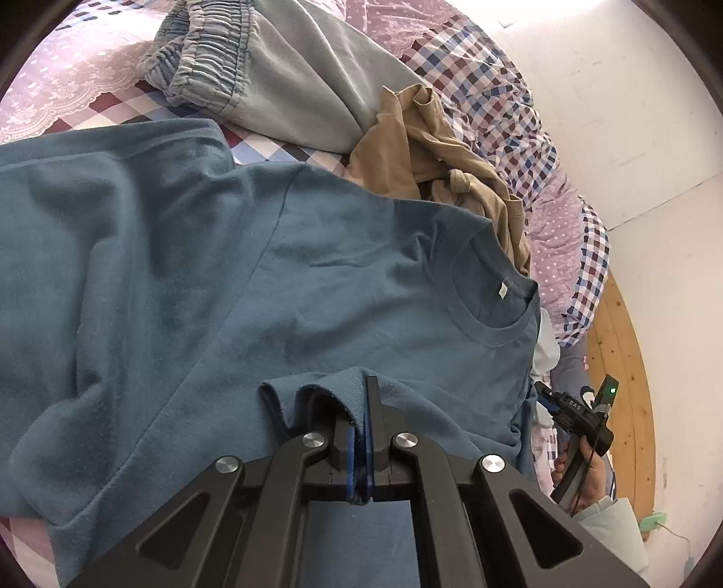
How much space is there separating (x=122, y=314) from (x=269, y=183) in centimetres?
11.4

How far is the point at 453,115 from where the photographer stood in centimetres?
41.8

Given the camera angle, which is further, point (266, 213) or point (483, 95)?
point (483, 95)

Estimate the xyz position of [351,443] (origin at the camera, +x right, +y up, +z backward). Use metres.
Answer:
(-0.001, -0.041, -0.081)

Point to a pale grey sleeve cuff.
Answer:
[610, 524]

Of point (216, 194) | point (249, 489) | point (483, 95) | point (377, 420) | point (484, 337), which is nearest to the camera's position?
point (249, 489)

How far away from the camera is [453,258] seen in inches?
9.66

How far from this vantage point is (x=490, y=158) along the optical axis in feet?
1.720

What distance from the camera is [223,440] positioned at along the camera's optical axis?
0.091m

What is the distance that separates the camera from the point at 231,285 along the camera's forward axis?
123 millimetres

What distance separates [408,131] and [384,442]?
10.88 inches

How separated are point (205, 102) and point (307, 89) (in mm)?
89

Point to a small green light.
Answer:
(612, 390)

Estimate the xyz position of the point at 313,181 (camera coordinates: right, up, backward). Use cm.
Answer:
(-3.1, 9.6, -18.5)

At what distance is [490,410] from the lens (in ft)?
0.878

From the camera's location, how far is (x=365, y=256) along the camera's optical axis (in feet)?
0.668

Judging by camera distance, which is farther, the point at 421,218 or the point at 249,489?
the point at 421,218

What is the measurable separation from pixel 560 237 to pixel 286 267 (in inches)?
32.91

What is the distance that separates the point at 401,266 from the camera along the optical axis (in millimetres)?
215
